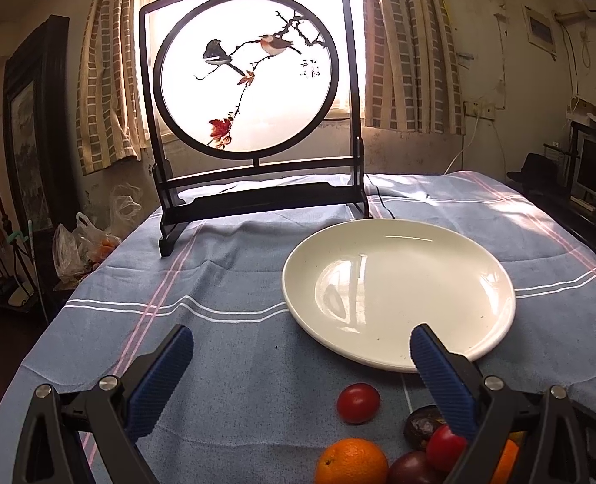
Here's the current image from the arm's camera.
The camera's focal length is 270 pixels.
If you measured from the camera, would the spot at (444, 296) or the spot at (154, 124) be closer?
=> The spot at (444, 296).
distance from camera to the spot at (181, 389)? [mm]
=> 186 mm.
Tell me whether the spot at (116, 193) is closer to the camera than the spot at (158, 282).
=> No.
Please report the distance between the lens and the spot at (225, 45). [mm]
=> 327 mm.
